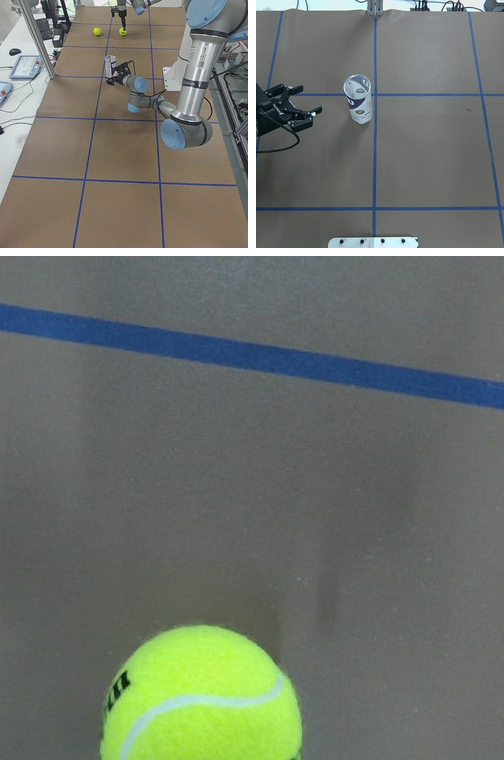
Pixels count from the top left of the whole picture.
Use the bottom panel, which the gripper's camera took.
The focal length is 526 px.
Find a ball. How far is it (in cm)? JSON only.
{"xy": [201, 719], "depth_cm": 15.3}
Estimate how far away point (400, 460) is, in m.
0.21
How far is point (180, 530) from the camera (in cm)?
21.2
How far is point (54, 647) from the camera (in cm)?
21.6
